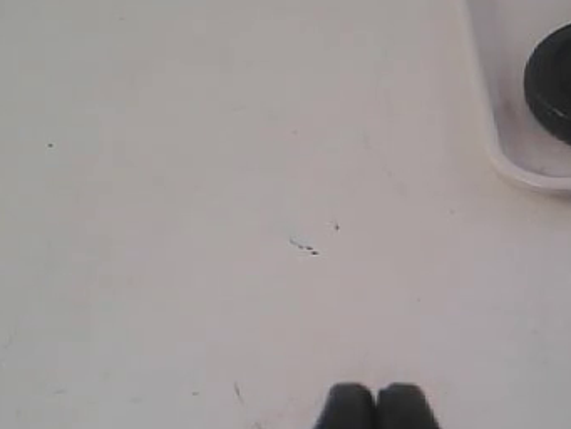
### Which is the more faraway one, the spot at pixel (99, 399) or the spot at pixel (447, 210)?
the spot at pixel (447, 210)

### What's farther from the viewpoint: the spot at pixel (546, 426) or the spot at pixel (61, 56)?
The spot at pixel (61, 56) is the farther one.

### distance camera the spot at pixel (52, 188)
Its depth is about 36.9 centimetres.

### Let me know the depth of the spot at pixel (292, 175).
Maybe 35.6 centimetres.

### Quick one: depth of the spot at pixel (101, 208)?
It's about 35.6 centimetres away.

